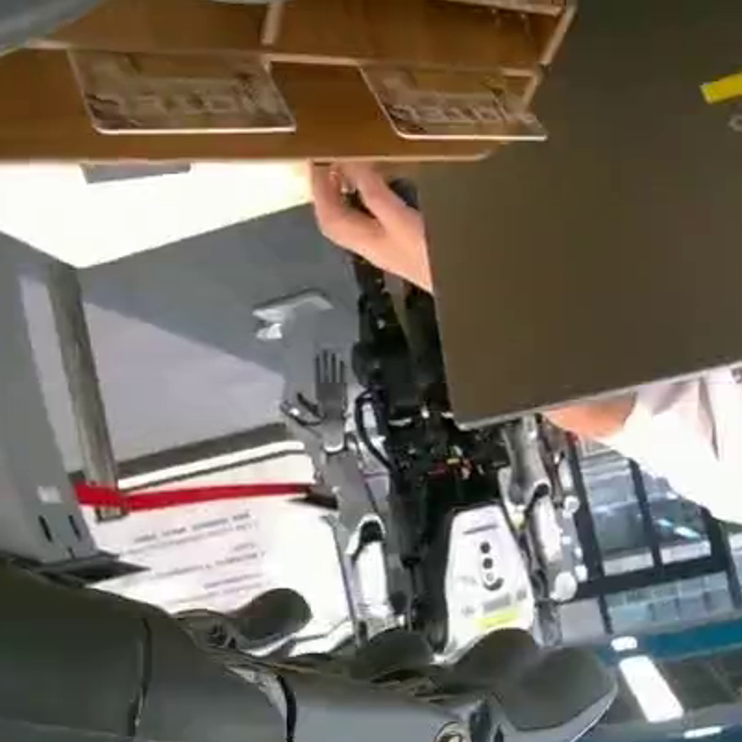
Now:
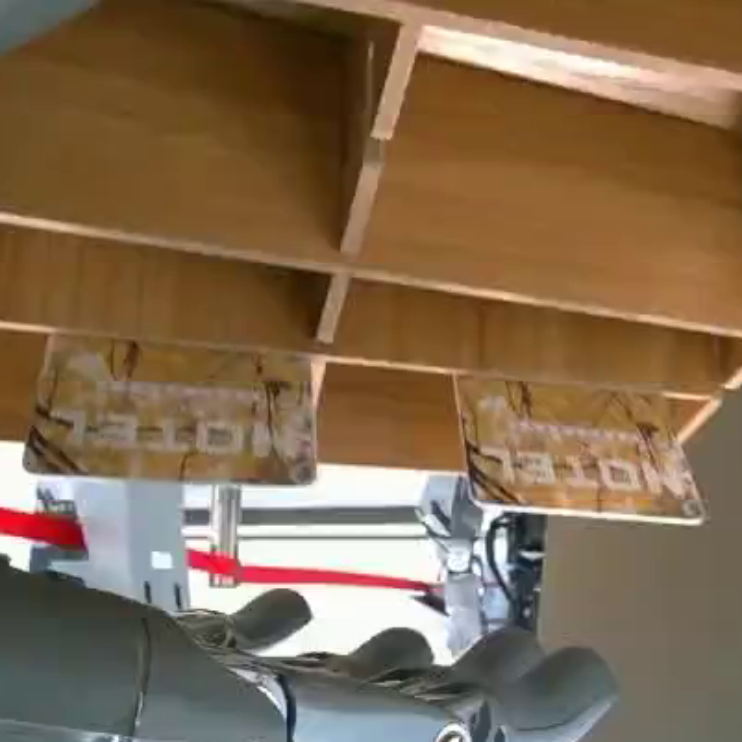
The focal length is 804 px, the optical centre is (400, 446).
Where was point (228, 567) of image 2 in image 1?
[112, 497]
